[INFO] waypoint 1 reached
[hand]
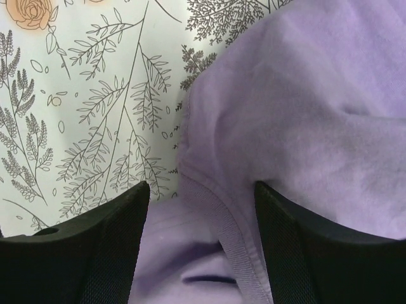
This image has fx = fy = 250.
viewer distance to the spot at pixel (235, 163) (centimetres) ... 14.4
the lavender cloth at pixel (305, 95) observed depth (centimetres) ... 11.7
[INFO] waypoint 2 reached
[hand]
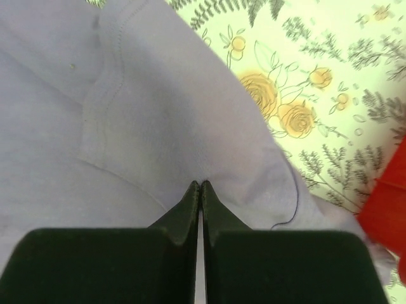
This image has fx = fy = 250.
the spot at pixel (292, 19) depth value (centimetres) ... 19.2
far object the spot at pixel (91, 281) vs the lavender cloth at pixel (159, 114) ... lavender cloth at pixel (159, 114)
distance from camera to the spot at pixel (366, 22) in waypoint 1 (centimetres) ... 12.7
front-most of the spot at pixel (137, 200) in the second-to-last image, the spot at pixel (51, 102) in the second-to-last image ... spot at pixel (137, 200) in the second-to-last image
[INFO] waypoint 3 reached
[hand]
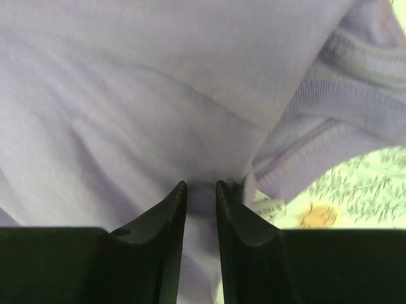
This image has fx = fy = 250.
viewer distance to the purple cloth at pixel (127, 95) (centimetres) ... 13.6
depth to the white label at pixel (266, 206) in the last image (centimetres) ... 15.3
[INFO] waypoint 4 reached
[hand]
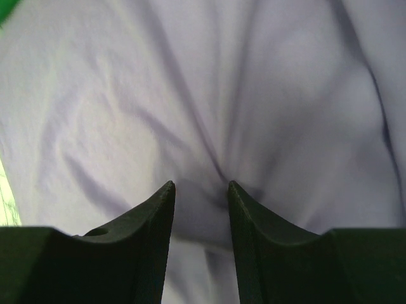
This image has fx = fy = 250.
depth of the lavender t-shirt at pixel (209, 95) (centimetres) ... 16.0
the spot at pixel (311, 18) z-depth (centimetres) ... 13.4
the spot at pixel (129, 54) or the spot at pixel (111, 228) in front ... spot at pixel (111, 228)
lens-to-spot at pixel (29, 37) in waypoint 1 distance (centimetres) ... 15.0
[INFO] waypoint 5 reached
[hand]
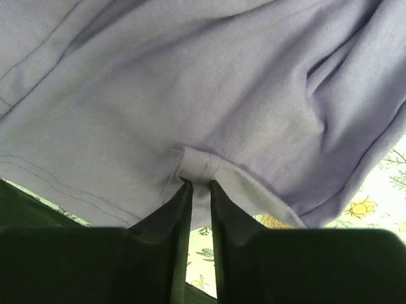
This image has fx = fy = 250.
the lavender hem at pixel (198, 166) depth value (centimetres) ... 14.2
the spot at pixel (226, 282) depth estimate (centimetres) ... 6.1
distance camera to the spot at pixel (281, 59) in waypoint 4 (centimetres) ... 14.1
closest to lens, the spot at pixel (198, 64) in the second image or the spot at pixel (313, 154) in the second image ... spot at pixel (198, 64) in the second image
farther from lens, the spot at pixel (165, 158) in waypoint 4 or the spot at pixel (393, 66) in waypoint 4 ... spot at pixel (165, 158) in waypoint 4
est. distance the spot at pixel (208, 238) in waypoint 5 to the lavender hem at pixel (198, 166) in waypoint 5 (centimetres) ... 7.7
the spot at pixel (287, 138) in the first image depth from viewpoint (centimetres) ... 12.4
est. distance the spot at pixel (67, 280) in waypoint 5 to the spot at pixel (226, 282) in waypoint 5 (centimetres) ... 4.1
